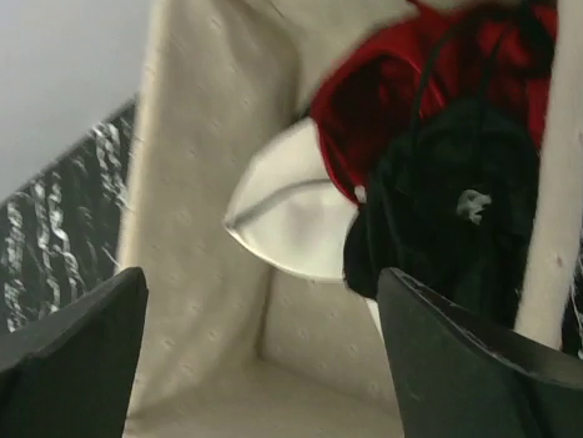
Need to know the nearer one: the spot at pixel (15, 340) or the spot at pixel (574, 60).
the spot at pixel (15, 340)
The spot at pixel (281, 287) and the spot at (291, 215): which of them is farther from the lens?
the spot at pixel (281, 287)
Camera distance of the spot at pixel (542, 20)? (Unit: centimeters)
30.8 centimeters
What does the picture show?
A gripper's dark jaws are above a beige, dotted fabric bin with red, white and dark fabric items inside.
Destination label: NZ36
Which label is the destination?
NZ36
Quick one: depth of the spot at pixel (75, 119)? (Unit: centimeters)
59.7 centimeters
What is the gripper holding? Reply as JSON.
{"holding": null}
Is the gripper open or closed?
The gripper is open, with its two jaws spread apart.
